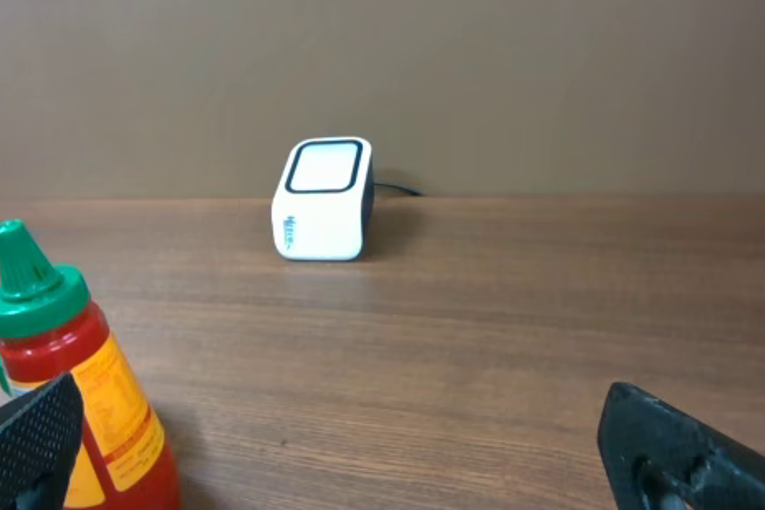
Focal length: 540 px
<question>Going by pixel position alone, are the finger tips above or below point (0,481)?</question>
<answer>Above.</answer>
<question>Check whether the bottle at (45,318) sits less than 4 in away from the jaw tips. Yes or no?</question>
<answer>No.</answer>
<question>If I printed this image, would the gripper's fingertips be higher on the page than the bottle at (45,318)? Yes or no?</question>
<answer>No.</answer>
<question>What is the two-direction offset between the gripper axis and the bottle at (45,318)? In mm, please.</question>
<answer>Left: 120 mm / down: 58 mm.</answer>
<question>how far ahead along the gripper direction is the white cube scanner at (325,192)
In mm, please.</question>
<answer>405 mm.</answer>
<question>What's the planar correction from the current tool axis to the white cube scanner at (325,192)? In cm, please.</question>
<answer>Left: 1.8 cm / down: 12.9 cm.</answer>
